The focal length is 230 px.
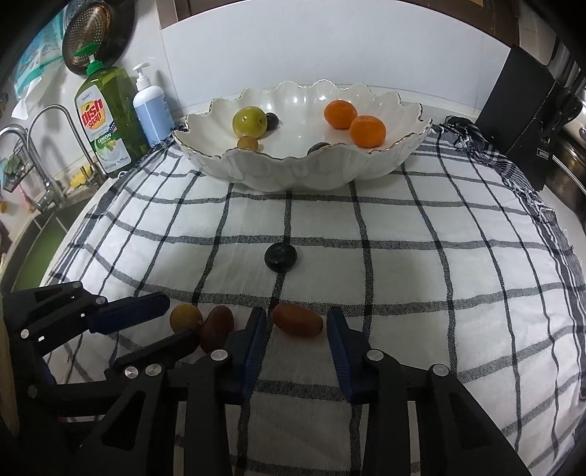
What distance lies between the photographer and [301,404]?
0.102 metres

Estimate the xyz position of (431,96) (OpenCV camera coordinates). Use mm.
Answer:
(254, -293, 291)

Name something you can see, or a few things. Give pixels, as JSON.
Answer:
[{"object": "dark fruit", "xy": [318, 147]}, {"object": "knife block", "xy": [527, 110]}]

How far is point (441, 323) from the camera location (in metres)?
0.120

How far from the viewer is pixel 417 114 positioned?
19.4cm

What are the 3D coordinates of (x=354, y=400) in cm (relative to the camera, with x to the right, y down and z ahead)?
(2.0, 5.1, 6.4)

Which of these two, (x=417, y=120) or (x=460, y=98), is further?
(x=460, y=98)

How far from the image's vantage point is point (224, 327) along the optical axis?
124mm

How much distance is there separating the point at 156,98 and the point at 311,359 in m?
0.435

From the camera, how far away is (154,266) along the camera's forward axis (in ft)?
0.565

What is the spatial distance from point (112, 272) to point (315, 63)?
415mm

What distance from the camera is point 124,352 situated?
122 millimetres

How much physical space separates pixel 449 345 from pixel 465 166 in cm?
26.3

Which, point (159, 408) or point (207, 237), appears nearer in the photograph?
point (159, 408)

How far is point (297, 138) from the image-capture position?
0.917ft

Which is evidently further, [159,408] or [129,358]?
[129,358]

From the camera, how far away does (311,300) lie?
142 mm

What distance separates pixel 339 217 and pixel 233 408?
0.162 meters
